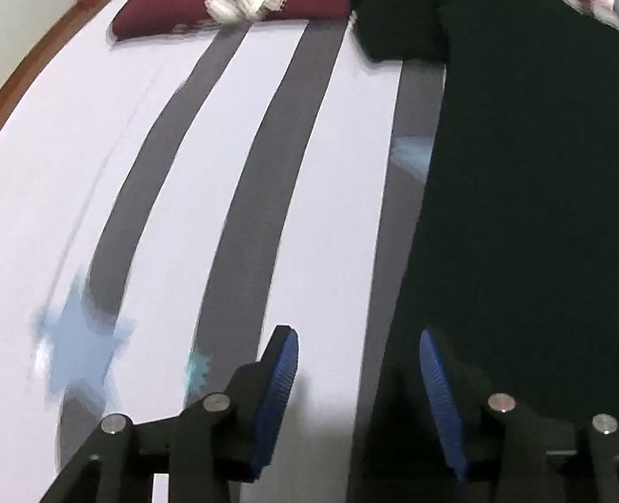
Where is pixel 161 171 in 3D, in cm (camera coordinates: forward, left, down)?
(24.3, 11.0, -5.7)

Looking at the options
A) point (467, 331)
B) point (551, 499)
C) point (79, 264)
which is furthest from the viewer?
point (79, 264)

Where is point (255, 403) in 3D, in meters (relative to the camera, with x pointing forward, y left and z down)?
(0.082, 0.014, 0.037)

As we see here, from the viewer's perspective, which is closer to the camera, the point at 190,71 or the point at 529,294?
the point at 529,294

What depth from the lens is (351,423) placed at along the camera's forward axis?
16.9 cm

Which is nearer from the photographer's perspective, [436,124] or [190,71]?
[436,124]

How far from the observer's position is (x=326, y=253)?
20.7cm

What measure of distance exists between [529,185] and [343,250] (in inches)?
5.41

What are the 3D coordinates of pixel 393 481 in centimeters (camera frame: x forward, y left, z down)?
(15.3, -3.9, 11.9)

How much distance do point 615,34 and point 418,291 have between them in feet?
1.664

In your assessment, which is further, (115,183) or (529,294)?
(115,183)

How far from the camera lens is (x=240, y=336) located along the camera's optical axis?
0.192 meters

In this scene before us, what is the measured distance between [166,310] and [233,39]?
0.264m

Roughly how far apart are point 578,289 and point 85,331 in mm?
320

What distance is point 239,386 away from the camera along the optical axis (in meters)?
0.089

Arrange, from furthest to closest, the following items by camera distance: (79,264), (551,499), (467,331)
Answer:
(79,264), (467,331), (551,499)

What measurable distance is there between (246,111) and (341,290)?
15.8 centimetres

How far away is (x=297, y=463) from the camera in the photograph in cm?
16.3

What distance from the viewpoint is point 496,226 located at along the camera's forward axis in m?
0.200

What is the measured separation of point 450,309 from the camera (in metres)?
0.185

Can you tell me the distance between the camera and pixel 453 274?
0.631ft

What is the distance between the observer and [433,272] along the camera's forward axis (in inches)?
7.66

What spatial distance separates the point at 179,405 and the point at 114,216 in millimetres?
139
